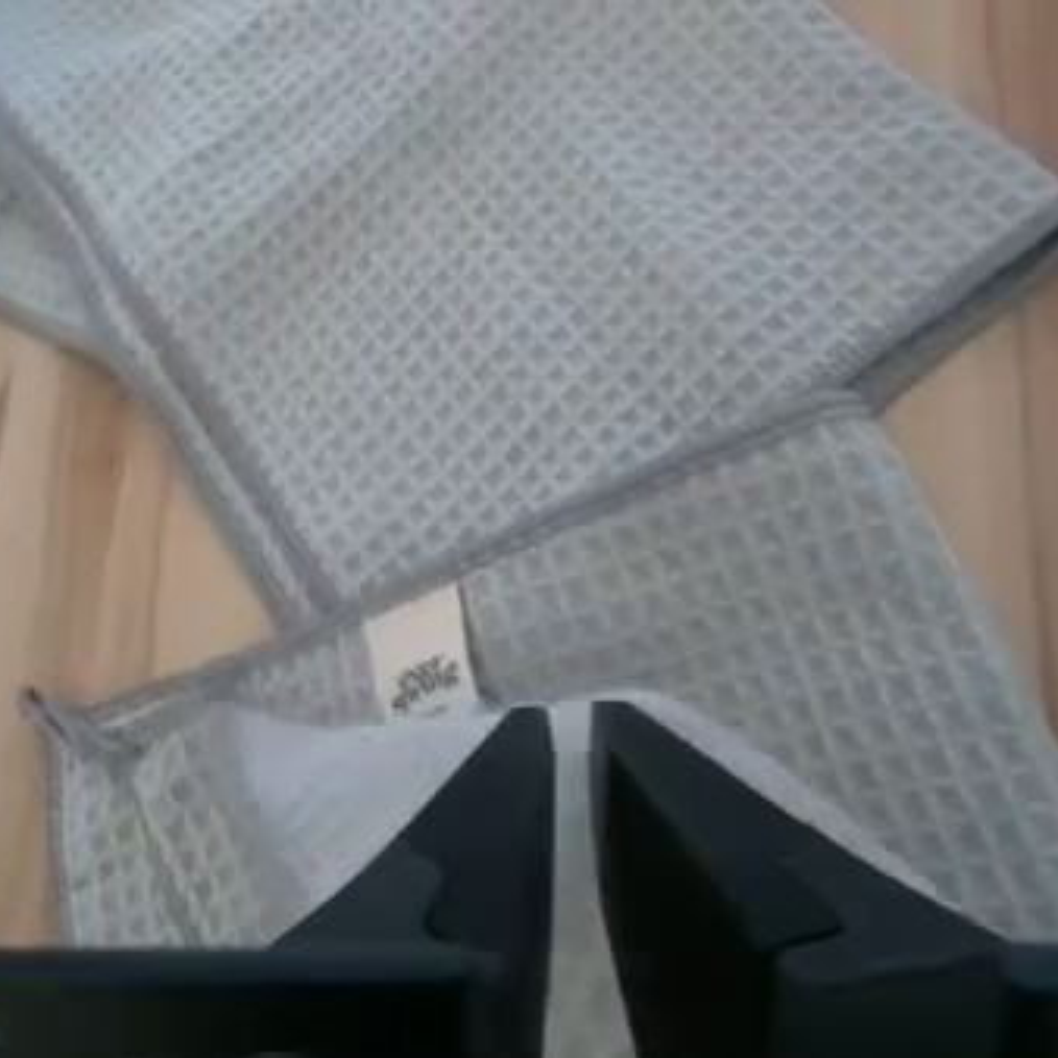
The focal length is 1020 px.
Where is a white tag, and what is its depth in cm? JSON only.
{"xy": [414, 636], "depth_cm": 24.1}
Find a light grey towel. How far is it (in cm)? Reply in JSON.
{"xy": [471, 248], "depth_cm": 26.5}
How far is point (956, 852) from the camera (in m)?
0.195
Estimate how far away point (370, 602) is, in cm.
24.7
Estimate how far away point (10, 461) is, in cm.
29.9
